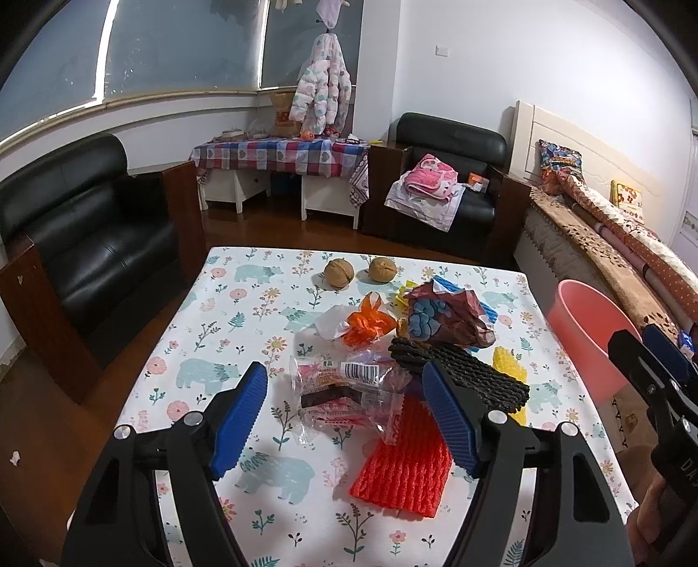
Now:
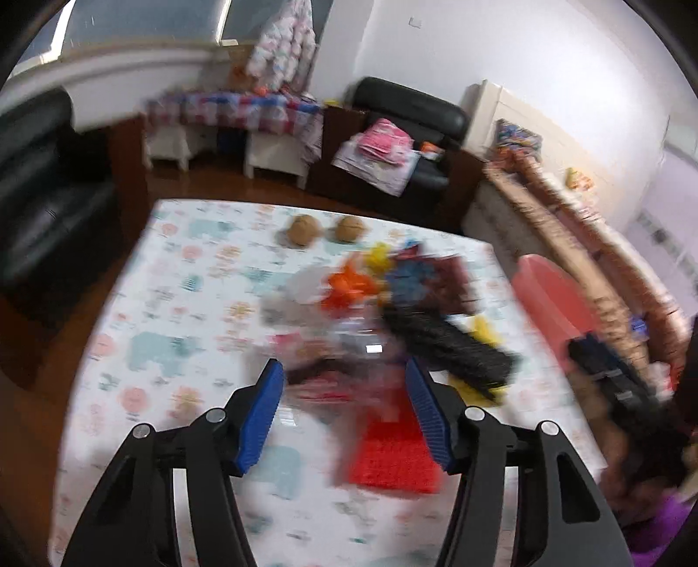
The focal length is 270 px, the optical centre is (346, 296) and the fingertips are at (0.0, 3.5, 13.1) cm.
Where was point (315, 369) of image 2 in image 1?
[329, 394]
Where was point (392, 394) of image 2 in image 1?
[396, 420]
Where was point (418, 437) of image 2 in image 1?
[421, 459]
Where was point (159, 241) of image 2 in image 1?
[210, 283]
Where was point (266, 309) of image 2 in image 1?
[298, 344]
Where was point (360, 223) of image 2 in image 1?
[390, 265]
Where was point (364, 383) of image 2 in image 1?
[371, 409]
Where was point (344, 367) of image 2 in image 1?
[355, 393]
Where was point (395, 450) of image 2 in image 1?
[397, 471]
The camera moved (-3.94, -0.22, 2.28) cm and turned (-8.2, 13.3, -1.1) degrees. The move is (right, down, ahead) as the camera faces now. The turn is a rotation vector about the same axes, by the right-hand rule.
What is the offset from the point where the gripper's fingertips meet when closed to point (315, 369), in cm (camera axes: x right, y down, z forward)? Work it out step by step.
Match in image 1: (329, 394)
Lens distortion: small
With the camera's turn undone = (329, 394) rotated by (8.2, -13.3, 1.1) degrees = (264, 354)
Disparity in x = 264 - 315 = -51 px
Pixels from centre = 264 - 346 = -82 px
Depth = (focal length · move right - pixels from centre · move ahead) / disparity = (270 · (-3.94) - (-82) · 2.28) / (-51) = (-1063.8 - (-186.96)) / (-51) = -876.84 / (-51) = 17.2 cm
Right of the camera ≈ -2.0 cm
Down from the camera ≈ 4.8 cm
Offset = (right, down, depth) - fingertips = (-2.0, 4.8, 17.2) - (0.0, 3.5, 13.1) = (-2.0, 1.3, 4.1) cm
Between the fingers? no
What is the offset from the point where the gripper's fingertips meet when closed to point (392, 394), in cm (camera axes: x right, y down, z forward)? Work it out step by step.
Match in image 1: (396, 420)
Lens distortion: small
With the camera's turn undone = (396, 420) rotated by (8.2, -13.3, 1.1) degrees = (330, 375)
Disparity in x = 330 - 392 = -62 px
Pixels from centre = 330 - 346 = -16 px
Depth = (focal length · move right - pixels from centre · move ahead) / disparity = (270 · (-3.94) - (-16) · 2.28) / (-62) = (-1063.8 - (-36.48)) / (-62) = -1027.32 / (-62) = 16.6 cm
Right of the camera ≈ 3.0 cm
Down from the camera ≈ 6.4 cm
Offset = (right, down, depth) - fingertips = (3.0, 6.4, 16.6) - (0.0, 3.5, 13.1) = (3.0, 2.9, 3.5) cm
Between the fingers? no
